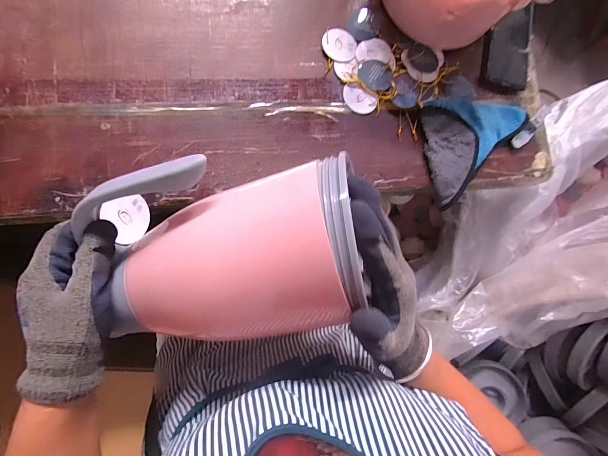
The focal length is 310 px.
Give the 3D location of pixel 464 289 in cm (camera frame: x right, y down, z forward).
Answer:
(31.1, 11.8, 58.9)

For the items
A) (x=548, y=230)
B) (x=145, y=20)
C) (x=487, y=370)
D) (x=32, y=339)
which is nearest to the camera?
(x=32, y=339)

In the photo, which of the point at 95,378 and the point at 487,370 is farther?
the point at 487,370

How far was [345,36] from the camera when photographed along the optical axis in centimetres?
44.8

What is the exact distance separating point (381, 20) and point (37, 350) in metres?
0.57

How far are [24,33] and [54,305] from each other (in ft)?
1.21

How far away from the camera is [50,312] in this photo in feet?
0.76

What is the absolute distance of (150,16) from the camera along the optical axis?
40.8cm

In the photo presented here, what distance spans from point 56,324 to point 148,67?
333 millimetres

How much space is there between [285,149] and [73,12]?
1.049 feet

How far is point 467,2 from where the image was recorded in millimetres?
375

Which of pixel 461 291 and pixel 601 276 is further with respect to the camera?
pixel 461 291

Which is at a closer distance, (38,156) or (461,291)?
(38,156)

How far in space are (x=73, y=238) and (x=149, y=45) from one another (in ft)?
0.96

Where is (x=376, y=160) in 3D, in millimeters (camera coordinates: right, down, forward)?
(106, -98, 443)

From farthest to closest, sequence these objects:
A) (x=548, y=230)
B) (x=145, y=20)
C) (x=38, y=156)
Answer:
(x=548, y=230) → (x=145, y=20) → (x=38, y=156)

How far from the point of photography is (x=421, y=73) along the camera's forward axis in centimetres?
45.3

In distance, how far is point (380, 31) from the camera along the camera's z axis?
463mm

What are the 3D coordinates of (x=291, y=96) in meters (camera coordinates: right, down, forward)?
(-0.018, -0.187, 0.431)

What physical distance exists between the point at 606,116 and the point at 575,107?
0.10m

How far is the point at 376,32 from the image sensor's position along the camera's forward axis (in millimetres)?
462

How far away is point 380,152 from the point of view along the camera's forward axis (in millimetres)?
447

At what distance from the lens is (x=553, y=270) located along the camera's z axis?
18.91 inches
